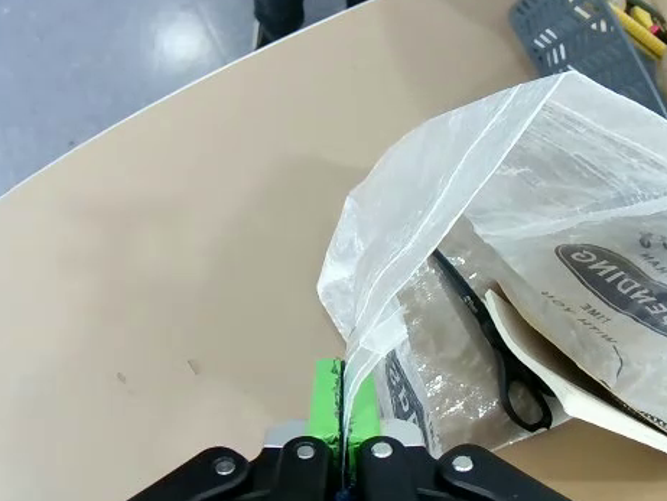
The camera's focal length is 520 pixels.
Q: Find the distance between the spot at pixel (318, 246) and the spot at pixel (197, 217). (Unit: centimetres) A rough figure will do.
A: ~10 centimetres
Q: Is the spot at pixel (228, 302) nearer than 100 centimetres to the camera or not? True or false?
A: true
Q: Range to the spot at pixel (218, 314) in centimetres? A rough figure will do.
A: ~39 centimetres
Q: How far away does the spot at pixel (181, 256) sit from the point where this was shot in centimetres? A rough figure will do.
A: ~39 centimetres
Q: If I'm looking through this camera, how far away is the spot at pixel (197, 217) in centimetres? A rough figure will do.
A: ~39 centimetres
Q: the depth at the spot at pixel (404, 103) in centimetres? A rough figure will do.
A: ~41 centimetres
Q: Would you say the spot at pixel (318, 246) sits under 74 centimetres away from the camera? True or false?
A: true
